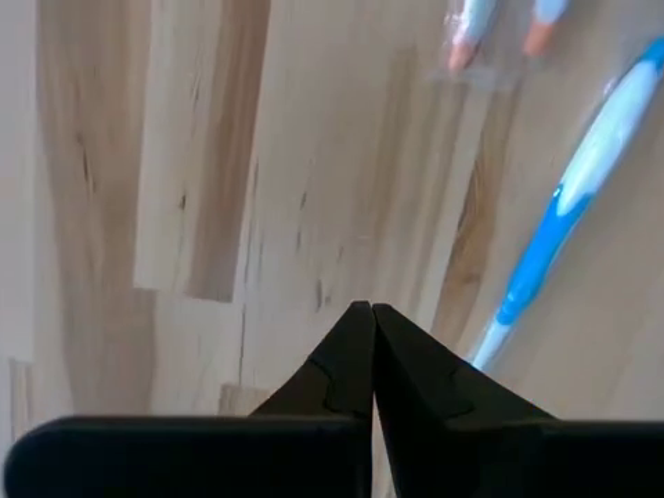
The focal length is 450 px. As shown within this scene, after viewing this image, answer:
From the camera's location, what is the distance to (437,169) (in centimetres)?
18.1

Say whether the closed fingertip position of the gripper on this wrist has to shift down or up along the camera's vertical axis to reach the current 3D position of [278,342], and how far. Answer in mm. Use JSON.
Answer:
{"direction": "down", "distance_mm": 22}

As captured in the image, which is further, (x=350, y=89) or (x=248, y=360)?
(x=248, y=360)

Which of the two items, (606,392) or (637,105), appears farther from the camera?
(606,392)

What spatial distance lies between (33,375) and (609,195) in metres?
0.266

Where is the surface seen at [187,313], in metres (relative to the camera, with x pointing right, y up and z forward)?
(-0.064, -0.028, 0.197)

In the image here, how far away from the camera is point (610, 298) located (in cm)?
19.3

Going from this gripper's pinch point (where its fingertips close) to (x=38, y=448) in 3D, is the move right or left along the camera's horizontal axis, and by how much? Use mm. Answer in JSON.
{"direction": "left", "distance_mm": 32}

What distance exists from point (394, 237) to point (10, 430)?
207 millimetres

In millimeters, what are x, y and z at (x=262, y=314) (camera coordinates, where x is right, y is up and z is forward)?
(-31, -29, 197)

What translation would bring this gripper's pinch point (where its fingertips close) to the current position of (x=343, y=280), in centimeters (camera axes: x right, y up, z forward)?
(-0.4, 0.7, 8.3)

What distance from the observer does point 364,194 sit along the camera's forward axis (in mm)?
183

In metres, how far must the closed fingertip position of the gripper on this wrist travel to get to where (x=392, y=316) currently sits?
0.015

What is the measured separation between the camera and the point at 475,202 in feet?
0.602

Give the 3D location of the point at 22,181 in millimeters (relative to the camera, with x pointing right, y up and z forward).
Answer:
(-129, 28, 184)

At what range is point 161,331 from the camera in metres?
0.199

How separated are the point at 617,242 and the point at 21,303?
0.260m

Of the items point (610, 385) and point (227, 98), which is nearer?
point (227, 98)

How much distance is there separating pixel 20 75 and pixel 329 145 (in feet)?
0.410

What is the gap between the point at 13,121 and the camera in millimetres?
178

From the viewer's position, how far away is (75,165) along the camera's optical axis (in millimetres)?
182

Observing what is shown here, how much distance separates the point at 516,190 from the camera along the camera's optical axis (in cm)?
18.2

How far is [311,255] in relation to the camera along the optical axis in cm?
19.0

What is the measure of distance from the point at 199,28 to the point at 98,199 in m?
0.081

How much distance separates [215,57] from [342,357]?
0.141 m
